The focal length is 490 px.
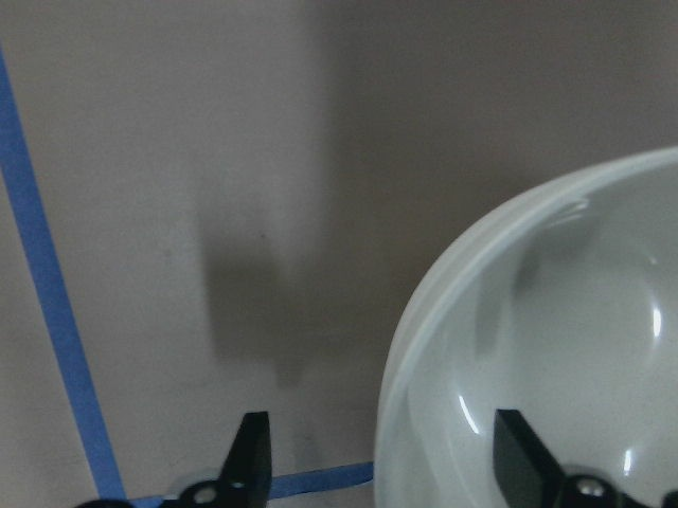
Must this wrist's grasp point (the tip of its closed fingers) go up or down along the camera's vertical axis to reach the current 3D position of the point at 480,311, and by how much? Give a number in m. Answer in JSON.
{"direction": "up", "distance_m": 0.037}

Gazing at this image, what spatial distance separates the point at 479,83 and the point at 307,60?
0.06m

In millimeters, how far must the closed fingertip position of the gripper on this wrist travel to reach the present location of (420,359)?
29

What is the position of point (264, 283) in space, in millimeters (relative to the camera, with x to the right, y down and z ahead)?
(-28, 10, 177)

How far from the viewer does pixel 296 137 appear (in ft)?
0.54

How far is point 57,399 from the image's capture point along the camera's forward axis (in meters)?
0.18

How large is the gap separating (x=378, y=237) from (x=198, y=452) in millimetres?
109

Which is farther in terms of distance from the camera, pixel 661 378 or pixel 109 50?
pixel 661 378

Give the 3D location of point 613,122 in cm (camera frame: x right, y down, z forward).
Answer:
(9.7, -4.8, 17.4)

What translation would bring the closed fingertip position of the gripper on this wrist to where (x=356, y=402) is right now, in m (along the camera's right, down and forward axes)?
(-0.007, 0.000, 0.032)

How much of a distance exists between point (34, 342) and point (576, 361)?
203mm

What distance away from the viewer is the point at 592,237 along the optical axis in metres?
0.18

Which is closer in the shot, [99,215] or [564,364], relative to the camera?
[99,215]

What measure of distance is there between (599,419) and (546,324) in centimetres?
4.7

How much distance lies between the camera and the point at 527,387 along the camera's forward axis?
0.19 meters

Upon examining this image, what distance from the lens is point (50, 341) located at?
175mm

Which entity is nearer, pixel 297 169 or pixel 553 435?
pixel 297 169

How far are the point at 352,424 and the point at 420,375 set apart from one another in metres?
0.04

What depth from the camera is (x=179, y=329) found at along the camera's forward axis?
0.586 feet

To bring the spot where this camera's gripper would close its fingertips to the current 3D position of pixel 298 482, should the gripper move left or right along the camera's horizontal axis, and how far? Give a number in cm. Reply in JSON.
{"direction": "left", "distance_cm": 3.0}

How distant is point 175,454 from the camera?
19.0 cm

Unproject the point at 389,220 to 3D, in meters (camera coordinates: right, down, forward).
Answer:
(0.017, -0.013, 0.176)

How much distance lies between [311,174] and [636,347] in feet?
0.47

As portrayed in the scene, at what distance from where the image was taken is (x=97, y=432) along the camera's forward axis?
0.609 feet

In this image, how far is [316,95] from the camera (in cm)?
16.3
